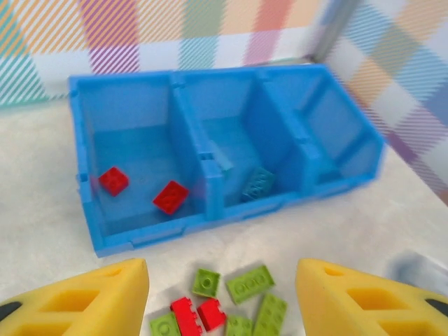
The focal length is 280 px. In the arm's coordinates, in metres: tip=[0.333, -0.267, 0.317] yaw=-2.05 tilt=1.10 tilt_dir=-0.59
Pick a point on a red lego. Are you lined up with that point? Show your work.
Red lego: at (173, 195)
Spot straight below the gripper: below the picture
Error right in the picture ≈ -0.010 m
Error up in the picture ≈ 0.185 m
Picture right, in the arm's axes = (cos(yaw), sin(yaw)) = (cos(-2.05), sin(-2.05)) = (-0.461, -0.887)
Picture up, in the arm's axes = (-sin(yaw), cos(yaw)) = (0.887, -0.461)
Move = error right × picture right + error up × picture up = -0.010 × (-0.461, -0.887) + 0.185 × (0.887, -0.461) = (0.169, -0.076) m
Goal = tip + move = (0.333, -0.267) + (0.169, -0.076) = (0.502, -0.343) m
Length of the move = √(0.169² + (-0.076)²) = 0.185 m
Lined up (within 0.02 m)? 0.185 ≥ 0.02, so no
